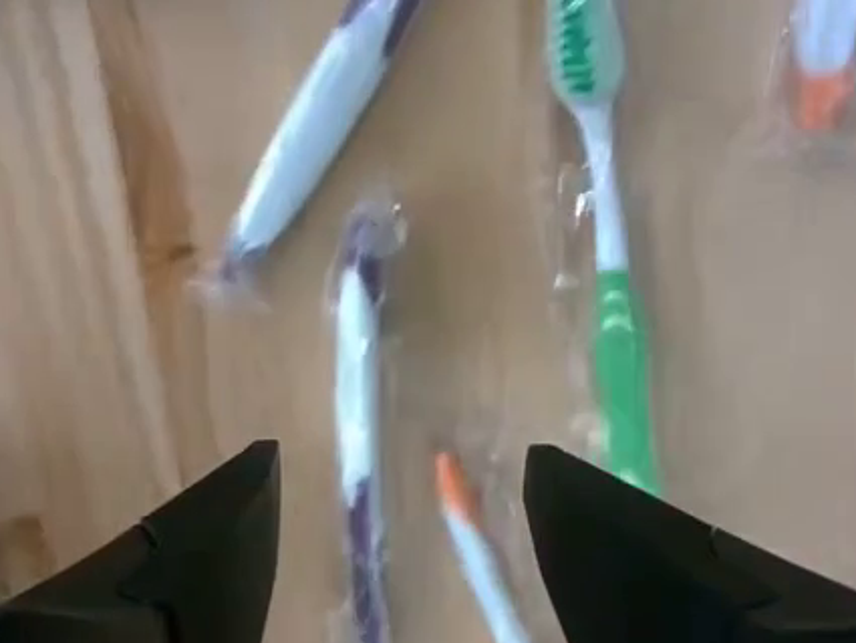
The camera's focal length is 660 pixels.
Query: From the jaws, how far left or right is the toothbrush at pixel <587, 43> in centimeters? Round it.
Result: right: 4 cm
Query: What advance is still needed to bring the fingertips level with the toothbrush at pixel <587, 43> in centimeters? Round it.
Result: 5 cm
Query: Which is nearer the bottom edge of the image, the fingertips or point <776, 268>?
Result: the fingertips
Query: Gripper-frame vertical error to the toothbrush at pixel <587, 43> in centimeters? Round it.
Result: up: 7 cm
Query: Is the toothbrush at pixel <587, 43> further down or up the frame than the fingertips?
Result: up
